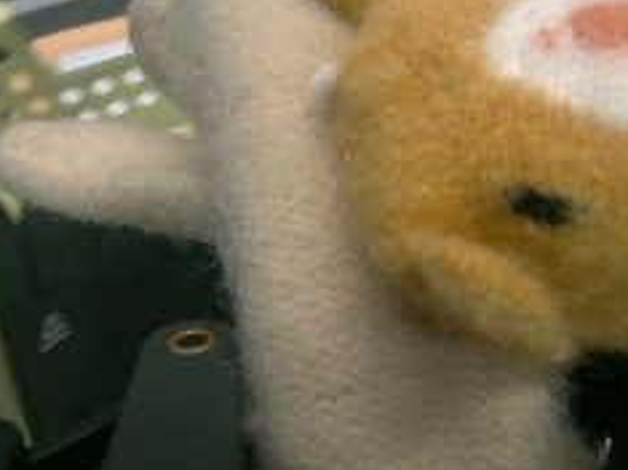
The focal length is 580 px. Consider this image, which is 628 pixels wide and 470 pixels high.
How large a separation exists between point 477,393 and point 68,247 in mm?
228

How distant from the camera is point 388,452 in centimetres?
6.4

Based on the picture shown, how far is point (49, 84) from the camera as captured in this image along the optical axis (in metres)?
0.283

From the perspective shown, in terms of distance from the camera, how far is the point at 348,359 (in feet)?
0.214

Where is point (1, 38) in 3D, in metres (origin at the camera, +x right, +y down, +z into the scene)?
(-0.134, -0.084, 0.267)

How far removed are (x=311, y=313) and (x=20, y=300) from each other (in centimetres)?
22.2

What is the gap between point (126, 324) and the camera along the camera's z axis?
236 millimetres

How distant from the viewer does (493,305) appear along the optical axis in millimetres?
57

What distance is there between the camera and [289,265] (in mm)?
68

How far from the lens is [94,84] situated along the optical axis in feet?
0.972

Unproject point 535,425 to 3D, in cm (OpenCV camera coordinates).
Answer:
(2.6, 2.3, 6.5)

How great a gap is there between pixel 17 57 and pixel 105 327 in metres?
0.130

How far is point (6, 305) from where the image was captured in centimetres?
25.5

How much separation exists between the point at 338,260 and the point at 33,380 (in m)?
0.214

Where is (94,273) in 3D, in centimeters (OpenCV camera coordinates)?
(-9.0, 1.6, 24.8)

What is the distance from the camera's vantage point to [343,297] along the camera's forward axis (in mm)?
66
